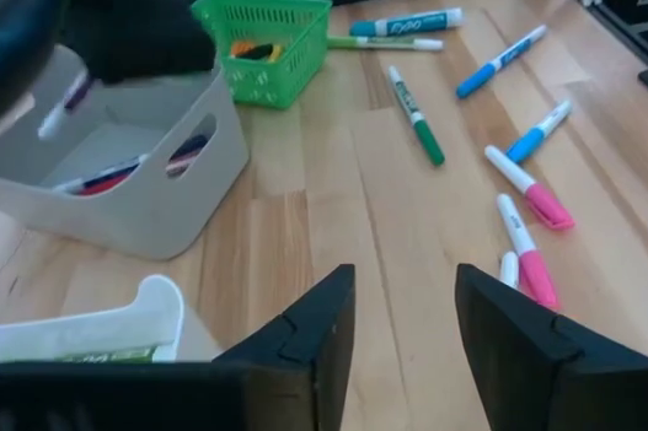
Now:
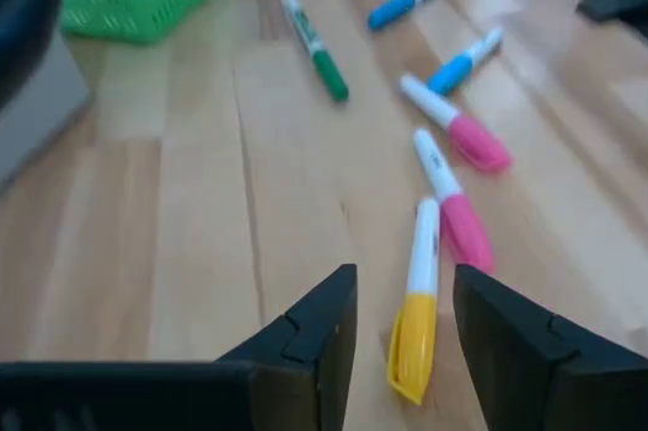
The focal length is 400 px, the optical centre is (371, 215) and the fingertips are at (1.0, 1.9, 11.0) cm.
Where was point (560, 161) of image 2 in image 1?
[615, 224]
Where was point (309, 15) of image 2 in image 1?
[408, 87]
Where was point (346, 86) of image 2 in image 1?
[442, 154]
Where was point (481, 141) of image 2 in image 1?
[551, 206]
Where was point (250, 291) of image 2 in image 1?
[386, 326]
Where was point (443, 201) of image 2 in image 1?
[521, 255]
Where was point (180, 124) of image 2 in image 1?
[317, 181]
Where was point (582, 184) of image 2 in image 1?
[632, 245]
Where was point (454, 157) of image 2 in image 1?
[529, 218]
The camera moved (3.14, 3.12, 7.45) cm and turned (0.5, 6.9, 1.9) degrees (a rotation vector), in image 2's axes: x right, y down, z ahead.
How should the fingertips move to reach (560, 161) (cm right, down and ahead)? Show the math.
In image 1: (615, 224)
Lens distortion: small
Without the rotation = (615, 224) rotated by (-0.5, -6.9, -1.9) degrees = (553, 220)
Shift in y = 220 − 161 = 59 px
Pixels from centre = 220 − 215 = 5 px
Depth = (focal length × move down − pixels from centre × move ahead) / shift = (400 × 3.12 − 5 × 7.45) / 59 = (1248 − 37.25) / 59 = 1210.75 / 59 = 20.5 cm
Right of the camera = (x − centre x) × depth / focal length = (560 − 371) × 20.5 / 400 = 9.7 cm
Down from the camera = (y − centre y) × depth / focal length = (161 − 215) × 20.5 / 400 = -2.8 cm
Offset = (right, down, depth) − fingertips = (9.7, -2.8, 20.5) − (1.0, 1.9, 11.0) = (8.7, -4.7, 9.5) cm
Would closing now pinch that exact spot? no
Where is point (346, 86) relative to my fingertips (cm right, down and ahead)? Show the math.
In image 1: (442, 154)
Lens distortion: small
Without the rotation = (442, 154) rotated by (-0.5, -6.9, -1.9) degrees = (391, 157)
Shift in y = 157 − 86 = 71 px
Pixels from centre = 157 − 215 = -58 px
Depth = (focal length × move down − pixels from centre × move ahead) / shift = (400 × 3.12 − (-58) × 7.45) / 71 = (1248 − (-432.1)) / 71 = 1680.1 / 71 = 23.7 cm
Right of the camera = (x − centre x) × depth / focal length = (346 − 371) × 23.7 / 400 = -1.5 cm
Down from the camera = (y − centre y) × depth / focal length = (86 − 215) × 23.7 / 400 = -7.6 cm
Offset = (right, down, depth) − fingertips = (-1.5, -7.6, 23.7) − (1.0, 1.9, 11.0) = (-2.5, -9.5, 12.7) cm
Would closing now pinch that exact spot? no
